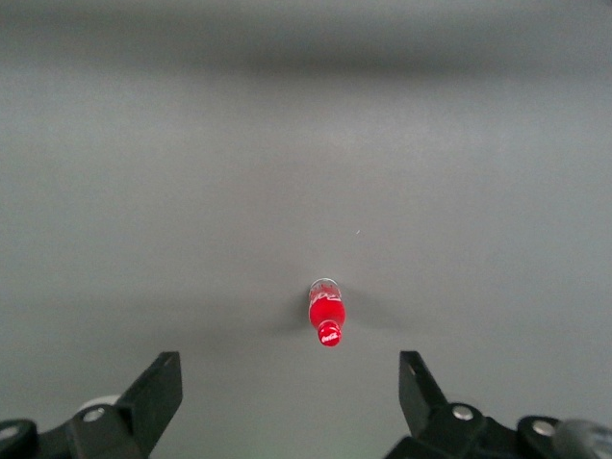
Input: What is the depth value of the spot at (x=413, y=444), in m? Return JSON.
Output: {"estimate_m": 0.086}
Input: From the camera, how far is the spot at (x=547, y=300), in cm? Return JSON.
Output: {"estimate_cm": 64.2}
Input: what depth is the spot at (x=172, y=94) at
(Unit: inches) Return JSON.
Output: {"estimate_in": 23.5}
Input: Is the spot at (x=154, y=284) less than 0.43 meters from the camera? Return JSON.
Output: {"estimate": false}
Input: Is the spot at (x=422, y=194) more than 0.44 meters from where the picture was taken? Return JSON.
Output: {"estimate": true}
